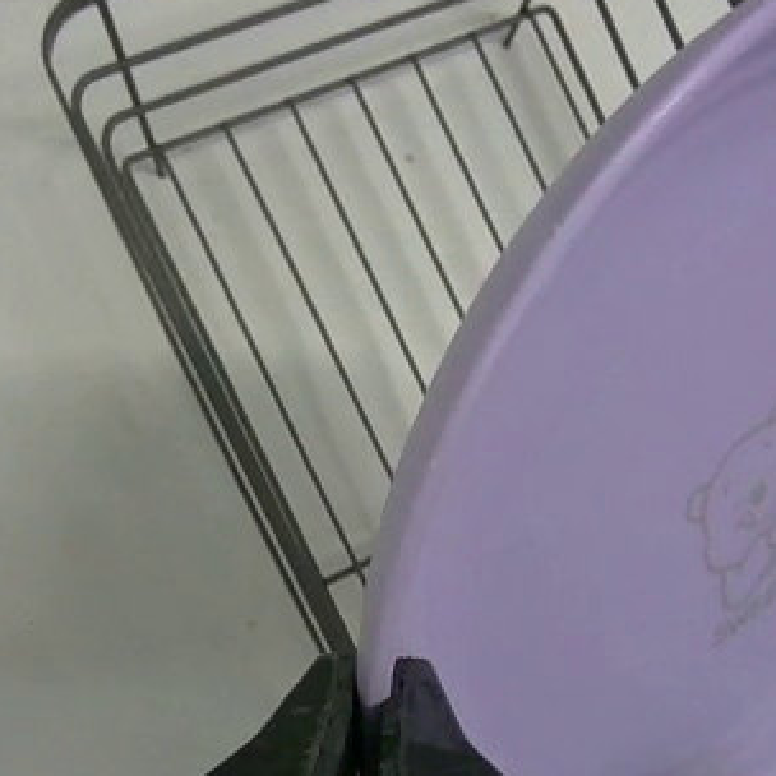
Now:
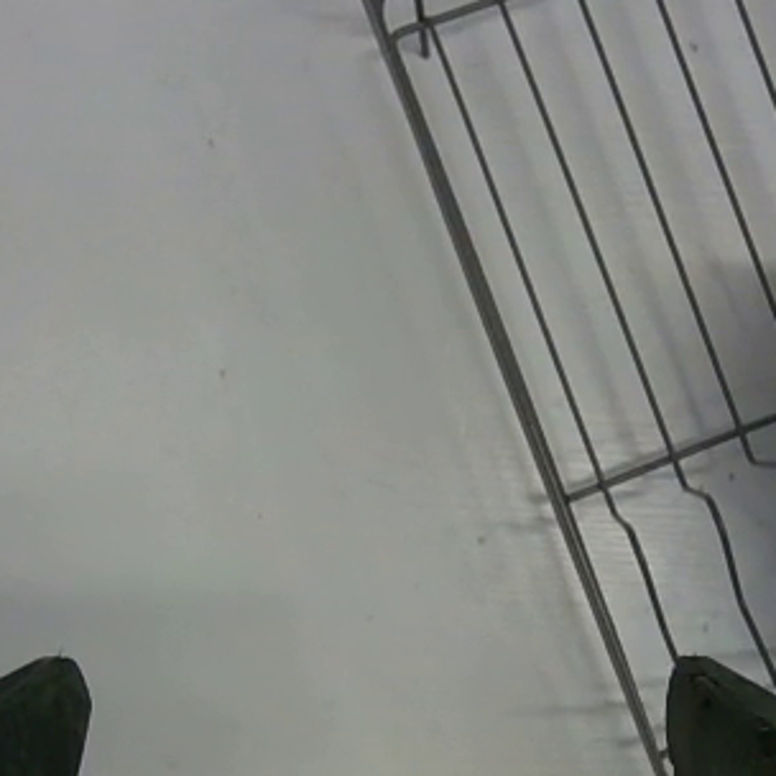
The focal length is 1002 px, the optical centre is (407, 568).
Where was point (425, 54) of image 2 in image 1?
[160, 175]
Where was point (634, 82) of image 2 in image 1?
[355, 195]
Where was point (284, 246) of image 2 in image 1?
[33, 362]
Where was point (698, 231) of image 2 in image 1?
[424, 326]
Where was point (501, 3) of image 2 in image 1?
[226, 129]
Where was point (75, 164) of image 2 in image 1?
out of view
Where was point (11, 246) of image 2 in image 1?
out of view
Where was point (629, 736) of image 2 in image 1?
out of view
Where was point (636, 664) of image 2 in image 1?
hidden
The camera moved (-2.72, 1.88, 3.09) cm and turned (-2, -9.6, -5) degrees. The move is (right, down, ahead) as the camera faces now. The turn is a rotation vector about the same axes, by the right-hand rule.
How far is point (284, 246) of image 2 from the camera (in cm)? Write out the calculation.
In image 1: (33, 362)
Lens distortion: small
Without the rotation = (33, 362) rotated by (2, 9.6, 5) degrees = (232, 312)
Shift in y = 312 − 246 = 66 px
Pixels from centre = 312 − 568 = -256 px
Depth = (focal length × move down − pixels from centre × move ahead) / shift = (1002 × 1.88 − (-256) × 3.09) / 66 = (1883.76 − (-791.04)) / 66 = 2674.8 / 66 = 40.5 cm
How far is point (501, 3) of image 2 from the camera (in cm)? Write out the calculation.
In image 1: (226, 129)
Lens distortion: small
Without the rotation = (226, 129) rotated by (2, 9.6, 5) degrees = (434, 86)
Shift in y = 86 − 3 = 83 px
Pixels from centre = 86 − 568 = -482 px
Depth = (focal length × move down − pixels from centre × move ahead) / shift = (1002 × 1.88 − (-482) × 3.09) / 83 = (1883.76 − (-1489.38)) / 83 = 3373.14 / 83 = 40.6 cm
